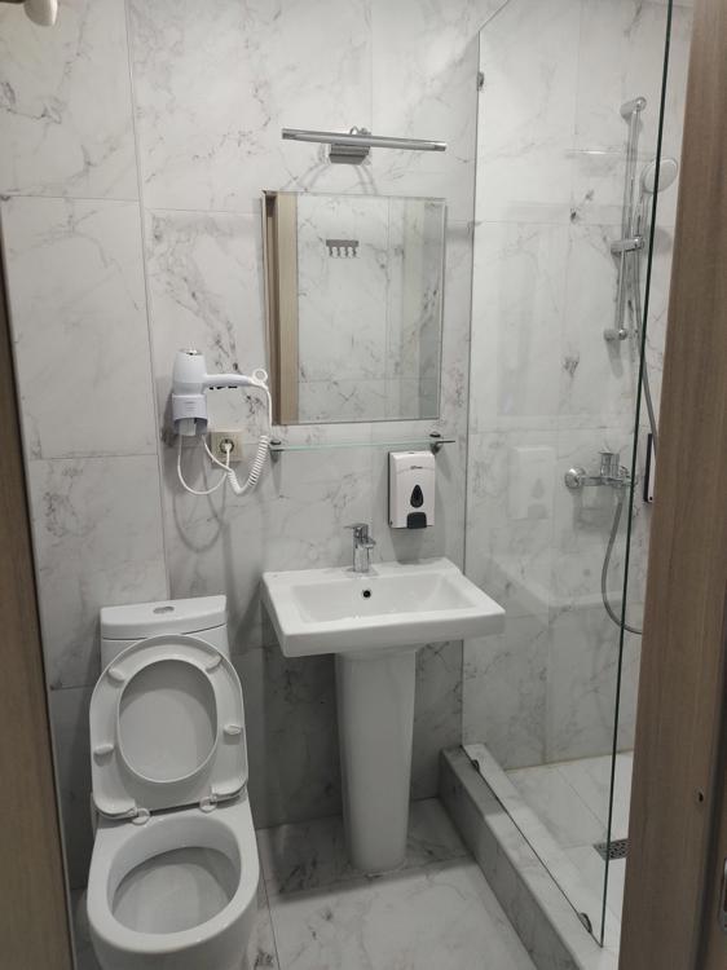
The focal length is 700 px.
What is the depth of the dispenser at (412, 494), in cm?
201.9
